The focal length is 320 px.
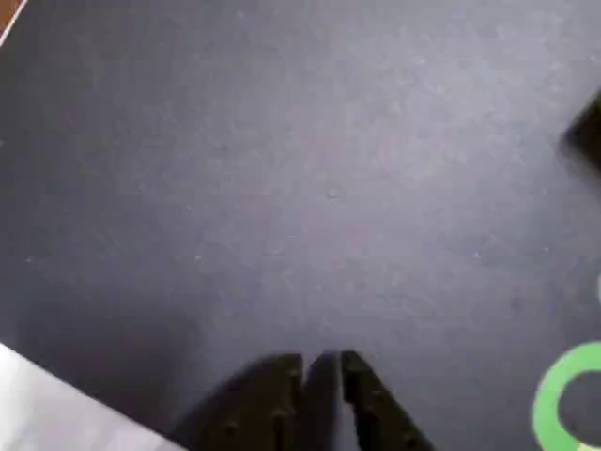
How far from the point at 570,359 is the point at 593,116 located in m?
0.09

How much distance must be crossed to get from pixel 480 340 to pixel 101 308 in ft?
0.43

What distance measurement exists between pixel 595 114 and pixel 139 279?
17.1 centimetres

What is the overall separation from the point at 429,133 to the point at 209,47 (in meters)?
0.08

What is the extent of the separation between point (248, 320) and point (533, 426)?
108 mm

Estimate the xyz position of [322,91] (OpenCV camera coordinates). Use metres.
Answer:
(0.008, -0.048, 0.113)

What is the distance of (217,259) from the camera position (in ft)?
0.37

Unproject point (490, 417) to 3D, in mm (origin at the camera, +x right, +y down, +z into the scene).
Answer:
(67, 66, 114)

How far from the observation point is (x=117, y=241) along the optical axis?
0.11 meters

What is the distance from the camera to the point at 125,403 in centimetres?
11.2

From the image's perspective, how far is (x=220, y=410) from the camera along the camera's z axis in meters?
0.11

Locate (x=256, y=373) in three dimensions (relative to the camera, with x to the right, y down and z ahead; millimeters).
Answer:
(-14, 49, 112)

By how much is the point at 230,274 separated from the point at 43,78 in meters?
0.09

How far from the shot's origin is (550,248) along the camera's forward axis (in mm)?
114

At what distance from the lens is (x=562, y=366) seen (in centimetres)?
11.4

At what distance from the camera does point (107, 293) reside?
0.11 m

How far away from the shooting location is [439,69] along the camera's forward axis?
0.375ft

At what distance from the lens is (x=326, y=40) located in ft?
0.37
